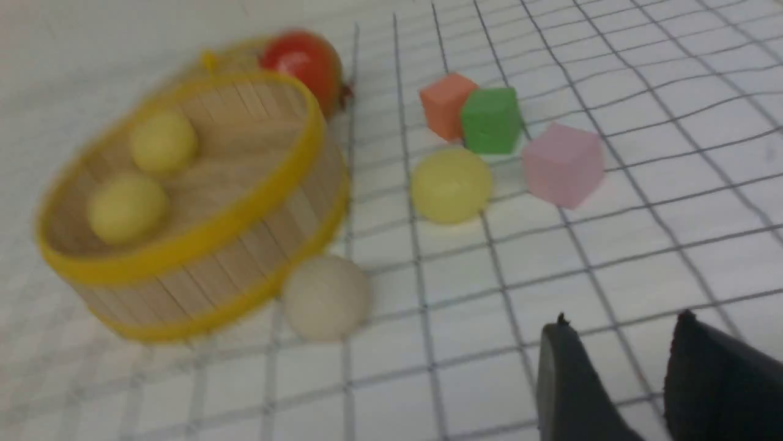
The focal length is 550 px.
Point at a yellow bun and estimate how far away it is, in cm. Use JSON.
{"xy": [129, 203], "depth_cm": 40.7}
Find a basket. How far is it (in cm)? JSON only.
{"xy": [259, 196], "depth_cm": 34.9}
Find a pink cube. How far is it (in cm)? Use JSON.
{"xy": [561, 155], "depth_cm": 34.0}
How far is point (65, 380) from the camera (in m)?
0.389
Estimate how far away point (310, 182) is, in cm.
37.7
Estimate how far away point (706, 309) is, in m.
0.272
